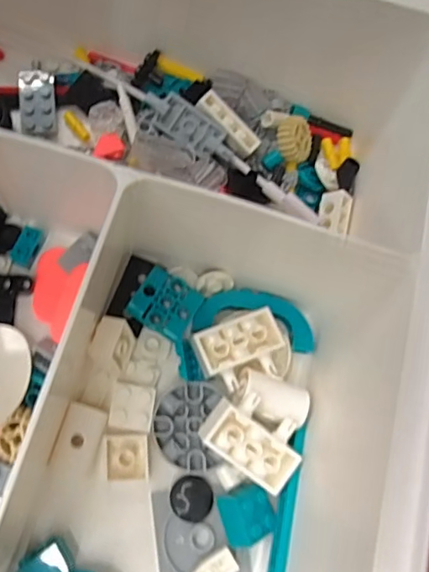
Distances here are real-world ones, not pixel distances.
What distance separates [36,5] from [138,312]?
151 mm

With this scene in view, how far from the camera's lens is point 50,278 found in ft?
0.692

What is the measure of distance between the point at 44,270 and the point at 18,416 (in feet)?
0.196

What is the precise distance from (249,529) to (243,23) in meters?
0.193

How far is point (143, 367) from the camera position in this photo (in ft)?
0.679

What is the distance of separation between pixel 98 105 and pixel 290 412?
15.3 centimetres

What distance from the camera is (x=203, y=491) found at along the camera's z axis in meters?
0.198

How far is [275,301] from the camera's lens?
0.220 metres

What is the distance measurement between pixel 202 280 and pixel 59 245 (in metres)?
0.063

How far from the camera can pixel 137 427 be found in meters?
0.194

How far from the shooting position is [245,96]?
0.235 metres

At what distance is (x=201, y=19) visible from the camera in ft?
0.716

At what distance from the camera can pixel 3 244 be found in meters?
0.212

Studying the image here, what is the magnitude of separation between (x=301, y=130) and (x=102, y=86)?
0.093m

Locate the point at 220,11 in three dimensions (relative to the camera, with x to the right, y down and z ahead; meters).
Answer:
(0.002, -0.114, 0.213)

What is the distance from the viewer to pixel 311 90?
0.240 metres

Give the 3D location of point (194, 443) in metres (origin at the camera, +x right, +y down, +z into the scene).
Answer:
(-0.009, 0.056, 0.194)

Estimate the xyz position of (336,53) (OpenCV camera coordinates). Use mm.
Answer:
(49, -97, 221)
